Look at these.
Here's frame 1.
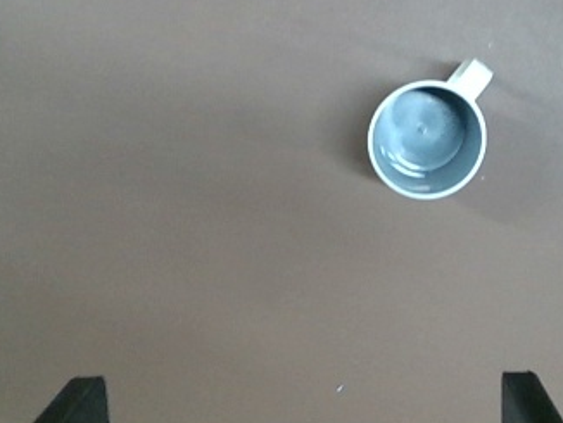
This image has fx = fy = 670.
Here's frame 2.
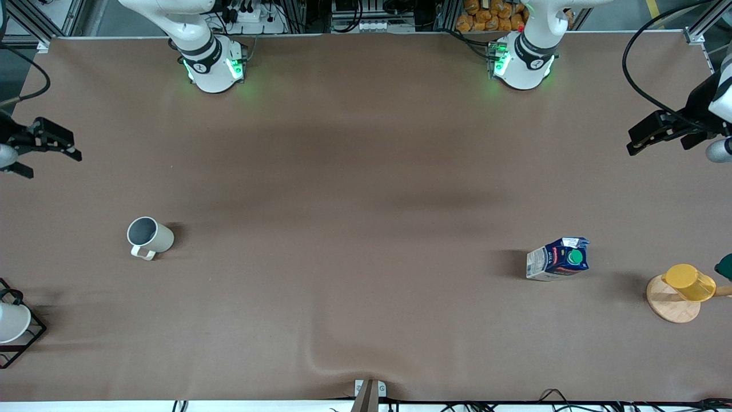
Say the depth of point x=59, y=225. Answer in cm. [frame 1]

Point x=59, y=225 has a depth from the camera of 62.3 cm.

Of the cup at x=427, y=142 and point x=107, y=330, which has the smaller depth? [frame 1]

Between point x=107, y=330 and the cup at x=427, y=142, the nearer to the camera turns out to be the cup at x=427, y=142.

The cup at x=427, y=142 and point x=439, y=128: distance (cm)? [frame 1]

In the real scene, the cup at x=427, y=142 and point x=439, y=128 are separated by 1.5 cm, point to point.

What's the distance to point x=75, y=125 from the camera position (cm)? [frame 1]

From the look of it, point x=75, y=125 is 60.1 cm from the camera.

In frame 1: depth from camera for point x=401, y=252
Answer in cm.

From where the picture was taken, point x=401, y=252 is about 57.6 cm away.

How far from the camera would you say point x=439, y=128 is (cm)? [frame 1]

The depth of point x=439, y=128 is 53.6 cm.

